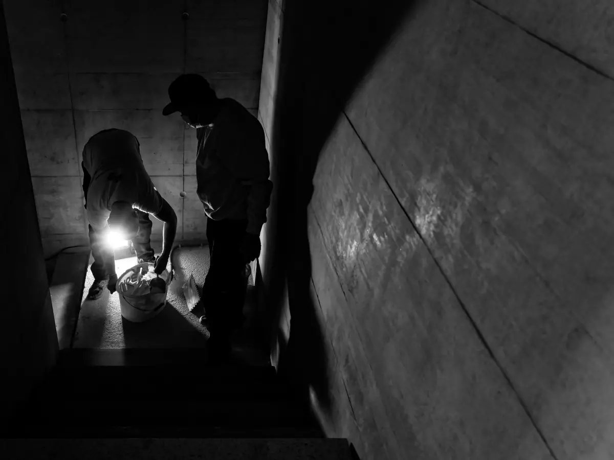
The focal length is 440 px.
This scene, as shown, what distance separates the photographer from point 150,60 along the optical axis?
3.96 m

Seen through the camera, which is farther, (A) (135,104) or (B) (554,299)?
(A) (135,104)

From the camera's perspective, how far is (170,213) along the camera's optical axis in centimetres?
420

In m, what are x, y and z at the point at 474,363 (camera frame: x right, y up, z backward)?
(0.36, -0.29, -0.95)

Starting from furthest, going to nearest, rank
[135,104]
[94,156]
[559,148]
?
[135,104] → [94,156] → [559,148]

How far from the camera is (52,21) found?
3570mm

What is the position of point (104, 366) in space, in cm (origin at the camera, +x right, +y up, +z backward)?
(-142, -96, -308)

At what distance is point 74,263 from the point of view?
4770 millimetres

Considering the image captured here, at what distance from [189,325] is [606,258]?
13.2ft

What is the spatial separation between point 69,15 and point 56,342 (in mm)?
2594

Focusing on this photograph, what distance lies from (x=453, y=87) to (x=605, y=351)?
67 cm

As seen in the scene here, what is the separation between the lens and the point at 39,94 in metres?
3.90

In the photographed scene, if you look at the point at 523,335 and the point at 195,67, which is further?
the point at 195,67

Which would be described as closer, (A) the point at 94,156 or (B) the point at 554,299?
(B) the point at 554,299

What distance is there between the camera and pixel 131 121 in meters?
4.26

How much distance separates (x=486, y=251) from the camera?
917 millimetres

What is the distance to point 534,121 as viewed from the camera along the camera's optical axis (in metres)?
0.80

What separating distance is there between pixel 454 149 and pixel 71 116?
4.05 m

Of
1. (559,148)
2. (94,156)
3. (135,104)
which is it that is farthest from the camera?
(135,104)

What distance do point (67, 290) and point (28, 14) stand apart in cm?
252

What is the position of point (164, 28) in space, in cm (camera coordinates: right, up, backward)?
(-124, 175, -381)

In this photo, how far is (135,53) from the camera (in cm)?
391

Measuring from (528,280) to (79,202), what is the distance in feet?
15.5
